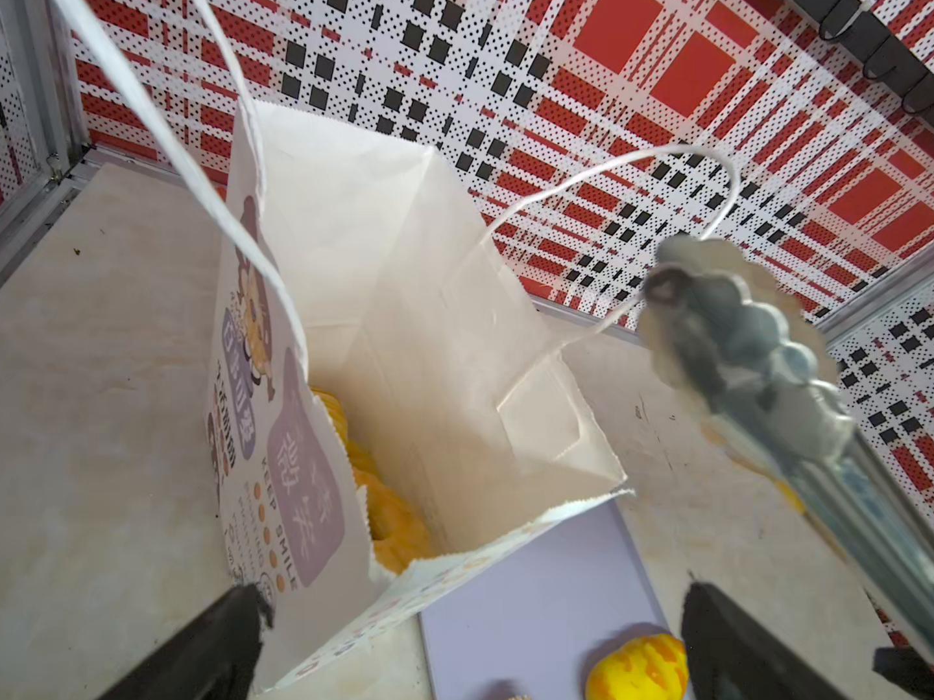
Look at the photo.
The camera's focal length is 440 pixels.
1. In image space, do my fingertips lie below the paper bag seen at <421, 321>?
yes
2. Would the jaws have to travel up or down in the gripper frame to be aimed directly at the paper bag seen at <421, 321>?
down
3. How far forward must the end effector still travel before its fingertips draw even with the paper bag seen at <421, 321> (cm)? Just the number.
21.2
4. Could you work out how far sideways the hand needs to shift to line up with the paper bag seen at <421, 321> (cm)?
left by 3.0
